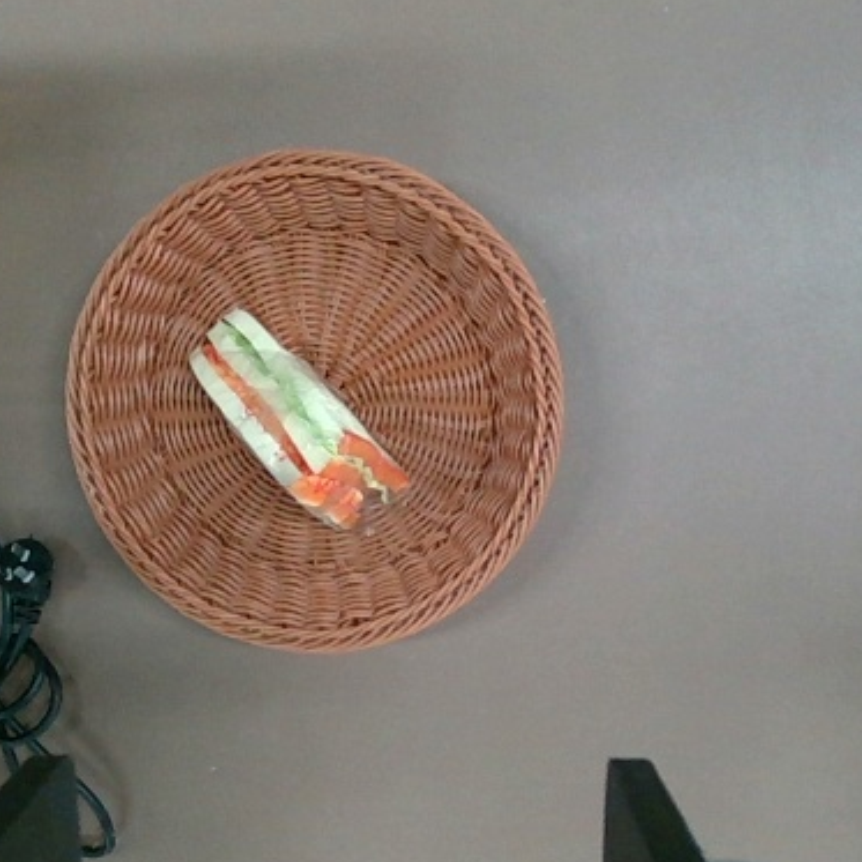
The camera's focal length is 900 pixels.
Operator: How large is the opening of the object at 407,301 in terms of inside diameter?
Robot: 27.3 centimetres
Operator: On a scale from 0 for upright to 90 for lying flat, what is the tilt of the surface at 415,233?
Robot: 29 degrees
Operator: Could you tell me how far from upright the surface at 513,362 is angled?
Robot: 28 degrees
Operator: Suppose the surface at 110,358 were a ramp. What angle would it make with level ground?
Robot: 62 degrees
